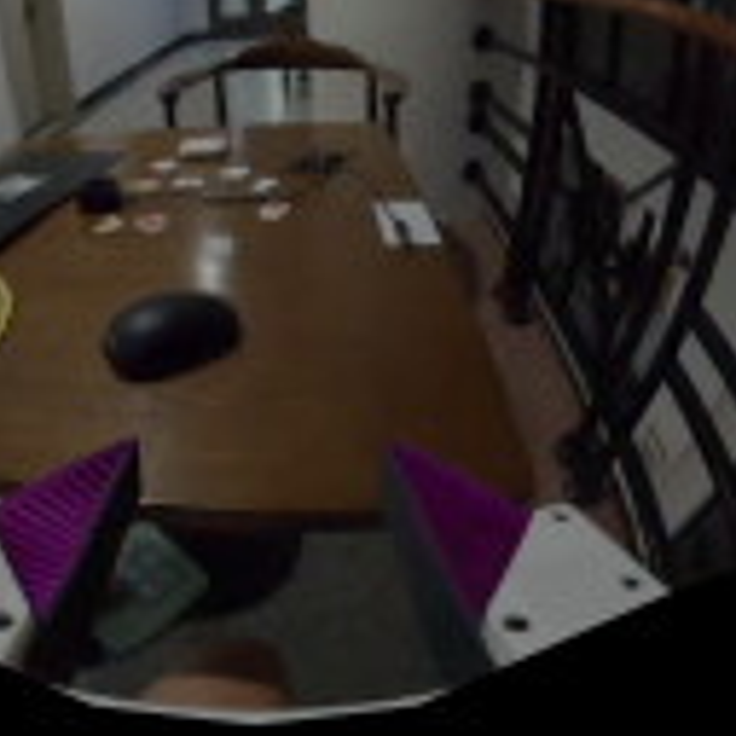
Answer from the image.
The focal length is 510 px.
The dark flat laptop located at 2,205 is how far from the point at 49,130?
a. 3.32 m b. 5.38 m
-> a
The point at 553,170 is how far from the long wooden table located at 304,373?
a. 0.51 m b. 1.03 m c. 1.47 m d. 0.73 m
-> b
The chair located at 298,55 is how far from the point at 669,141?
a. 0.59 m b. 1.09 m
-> b
